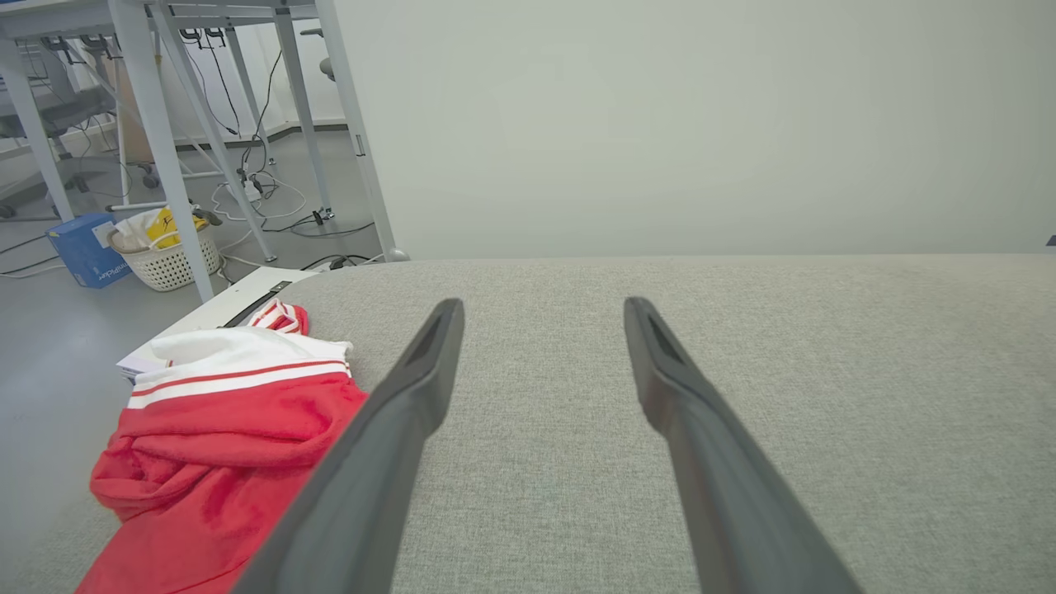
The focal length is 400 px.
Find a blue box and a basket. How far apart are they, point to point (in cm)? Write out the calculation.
Blue box: at (96, 265), depth: about 119.9 cm
Basket: at (159, 266), depth: about 115.4 cm
Difference in the image plane: about 25.9 cm
Depth difference = 119.9 - 115.4 = 4.5 cm
Distance = sqrt(difference in the image plane^2 + depth difference^2) = sqrt(25.9^2 + 4.5^2) = 26.3 cm
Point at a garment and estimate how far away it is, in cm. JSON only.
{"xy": [233, 421], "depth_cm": 23.0}
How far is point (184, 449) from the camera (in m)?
0.220
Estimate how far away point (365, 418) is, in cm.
7.1
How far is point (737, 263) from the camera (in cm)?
44.5
